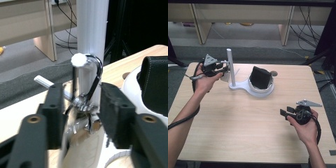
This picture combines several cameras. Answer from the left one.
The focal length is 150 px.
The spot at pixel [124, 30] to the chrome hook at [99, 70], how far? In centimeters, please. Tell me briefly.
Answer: Roughly 139 centimeters in a straight line.
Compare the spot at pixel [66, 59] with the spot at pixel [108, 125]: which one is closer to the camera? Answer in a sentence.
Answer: That's the spot at pixel [108, 125].
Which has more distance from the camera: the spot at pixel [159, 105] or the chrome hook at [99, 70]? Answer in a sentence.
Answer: That's the spot at pixel [159, 105].
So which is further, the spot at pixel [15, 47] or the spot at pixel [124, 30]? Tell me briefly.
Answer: The spot at pixel [15, 47].
